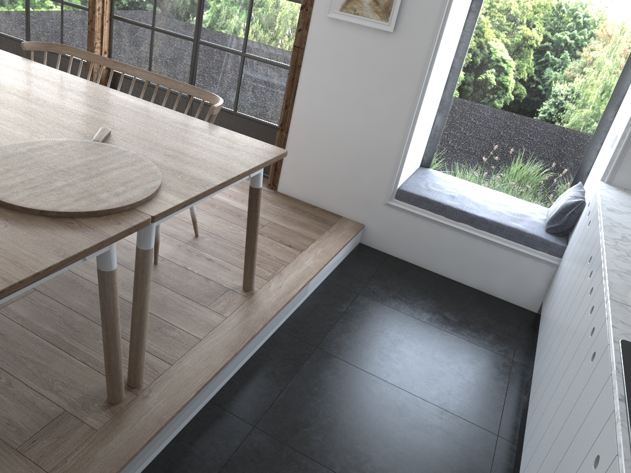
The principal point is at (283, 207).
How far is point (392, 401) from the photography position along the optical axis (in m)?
2.41

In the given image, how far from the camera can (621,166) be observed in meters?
2.87

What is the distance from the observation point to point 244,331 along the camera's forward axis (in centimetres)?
244

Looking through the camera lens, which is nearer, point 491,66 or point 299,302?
point 299,302

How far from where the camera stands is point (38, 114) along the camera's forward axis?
7.54 feet

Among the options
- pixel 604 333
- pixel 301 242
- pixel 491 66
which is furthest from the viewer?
pixel 491 66

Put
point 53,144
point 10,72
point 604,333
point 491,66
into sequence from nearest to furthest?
point 604,333 < point 53,144 < point 10,72 < point 491,66

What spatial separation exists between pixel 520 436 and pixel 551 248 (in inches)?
49.3

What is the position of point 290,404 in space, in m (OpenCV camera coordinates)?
(0.03, 0.83, 2.29)

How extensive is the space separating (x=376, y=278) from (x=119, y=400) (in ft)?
5.97

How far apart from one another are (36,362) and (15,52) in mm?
3790

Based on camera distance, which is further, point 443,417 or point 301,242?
point 301,242

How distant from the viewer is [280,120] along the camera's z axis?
146 inches

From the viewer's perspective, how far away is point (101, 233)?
1546 millimetres

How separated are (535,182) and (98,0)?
3.45 m

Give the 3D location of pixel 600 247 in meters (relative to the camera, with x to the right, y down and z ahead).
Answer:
(1.27, 0.16, 2.19)

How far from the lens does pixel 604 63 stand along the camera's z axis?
129 inches

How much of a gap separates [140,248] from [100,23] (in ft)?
9.93

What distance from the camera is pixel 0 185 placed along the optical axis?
165 cm

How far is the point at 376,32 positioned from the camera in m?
3.24

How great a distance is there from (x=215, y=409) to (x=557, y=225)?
2.26 meters

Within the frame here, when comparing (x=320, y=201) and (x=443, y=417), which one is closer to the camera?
(x=443, y=417)

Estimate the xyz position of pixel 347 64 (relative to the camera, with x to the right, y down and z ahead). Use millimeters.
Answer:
(390, -890, 3386)
